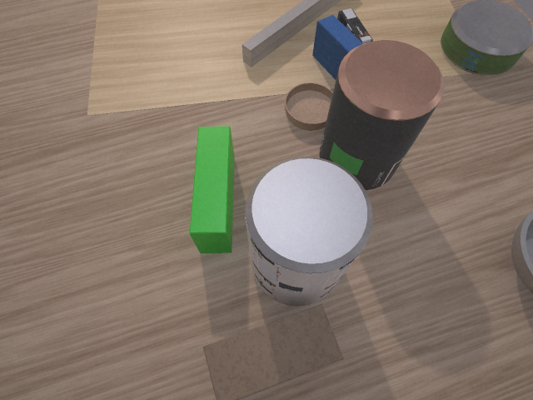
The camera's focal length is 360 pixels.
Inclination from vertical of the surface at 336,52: 0 deg
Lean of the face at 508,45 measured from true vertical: 88 deg
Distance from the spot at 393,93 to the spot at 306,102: 14.3 cm
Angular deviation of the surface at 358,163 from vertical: 0 deg
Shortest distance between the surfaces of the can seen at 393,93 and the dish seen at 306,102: 0.8 cm
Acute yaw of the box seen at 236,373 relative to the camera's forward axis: 71 deg
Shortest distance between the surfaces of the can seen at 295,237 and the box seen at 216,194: 1.8 cm
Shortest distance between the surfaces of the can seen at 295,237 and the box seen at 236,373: 0.7 cm
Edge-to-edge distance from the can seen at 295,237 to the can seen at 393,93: 4.7 cm
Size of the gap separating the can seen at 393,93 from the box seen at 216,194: 8.2 cm
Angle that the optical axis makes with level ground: 64 deg
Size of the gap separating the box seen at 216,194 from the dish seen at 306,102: 6.8 cm
